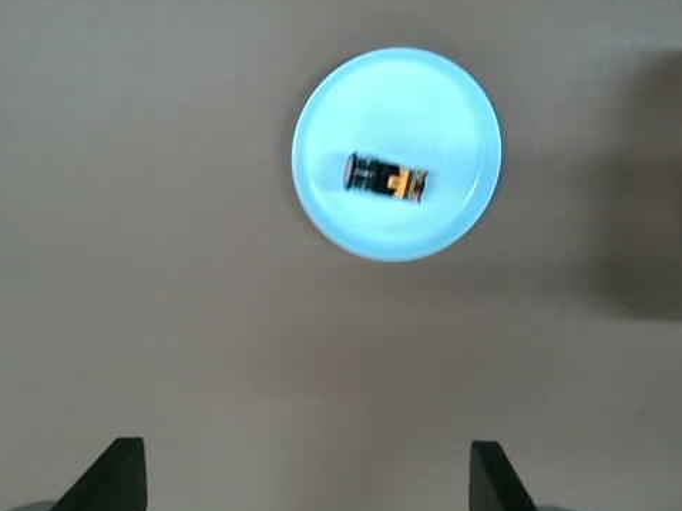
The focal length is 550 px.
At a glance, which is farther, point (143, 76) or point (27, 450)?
point (27, 450)

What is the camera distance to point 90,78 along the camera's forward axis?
0.486m

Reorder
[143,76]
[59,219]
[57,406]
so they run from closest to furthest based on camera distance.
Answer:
[143,76] < [59,219] < [57,406]

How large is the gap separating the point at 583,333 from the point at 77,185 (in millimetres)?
515

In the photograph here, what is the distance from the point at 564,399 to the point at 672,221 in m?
0.210

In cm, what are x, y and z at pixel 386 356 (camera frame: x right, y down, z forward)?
(4.6, 10.3, 56.3)

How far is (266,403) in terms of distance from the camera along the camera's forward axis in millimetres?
574

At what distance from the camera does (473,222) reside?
51.1 centimetres

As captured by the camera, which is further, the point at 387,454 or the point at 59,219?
the point at 387,454

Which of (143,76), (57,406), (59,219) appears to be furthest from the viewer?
(57,406)

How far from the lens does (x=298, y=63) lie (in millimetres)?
487

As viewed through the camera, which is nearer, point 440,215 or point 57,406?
point 440,215

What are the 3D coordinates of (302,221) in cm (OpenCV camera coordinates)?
(-3.6, -3.2, 52.5)

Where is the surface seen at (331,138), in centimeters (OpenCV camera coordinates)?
(-0.9, -10.5, 49.9)

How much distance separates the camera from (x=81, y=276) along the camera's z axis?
53.4 centimetres

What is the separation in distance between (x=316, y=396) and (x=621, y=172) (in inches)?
14.59

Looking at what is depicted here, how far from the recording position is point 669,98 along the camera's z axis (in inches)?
19.73

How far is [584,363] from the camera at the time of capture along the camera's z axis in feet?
1.869

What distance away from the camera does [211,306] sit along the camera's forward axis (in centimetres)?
54.5

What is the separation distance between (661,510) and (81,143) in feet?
2.391

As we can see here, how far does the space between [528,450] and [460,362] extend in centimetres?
13.5

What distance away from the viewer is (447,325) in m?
0.555

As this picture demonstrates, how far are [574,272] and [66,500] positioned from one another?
517mm
